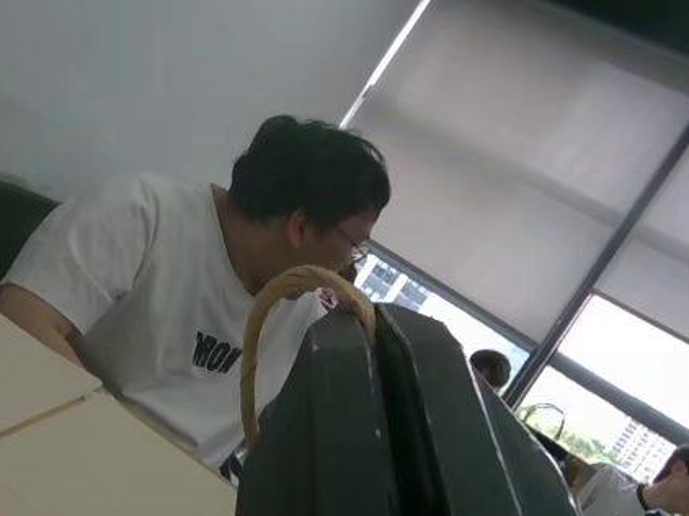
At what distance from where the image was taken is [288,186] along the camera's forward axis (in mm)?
889

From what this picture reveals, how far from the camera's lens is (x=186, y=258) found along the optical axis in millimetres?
917

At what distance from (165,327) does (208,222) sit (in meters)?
0.165

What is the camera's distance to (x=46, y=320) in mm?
777

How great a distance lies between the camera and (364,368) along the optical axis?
74 millimetres

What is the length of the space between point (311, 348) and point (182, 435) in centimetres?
92.9

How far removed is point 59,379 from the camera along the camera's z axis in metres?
0.657

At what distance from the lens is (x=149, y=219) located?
0.879 m

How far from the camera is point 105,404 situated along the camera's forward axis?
680 mm

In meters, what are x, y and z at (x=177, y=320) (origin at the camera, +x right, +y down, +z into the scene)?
(-0.246, 0.093, 0.923)

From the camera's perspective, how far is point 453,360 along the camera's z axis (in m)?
0.076

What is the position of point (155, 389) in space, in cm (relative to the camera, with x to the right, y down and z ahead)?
(-28.2, 19.7, 93.4)

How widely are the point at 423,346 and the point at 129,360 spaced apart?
0.906 meters

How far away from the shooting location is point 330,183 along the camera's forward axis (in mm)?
882

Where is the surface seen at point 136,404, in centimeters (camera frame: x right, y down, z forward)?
(-30.8, 21.7, 92.3)
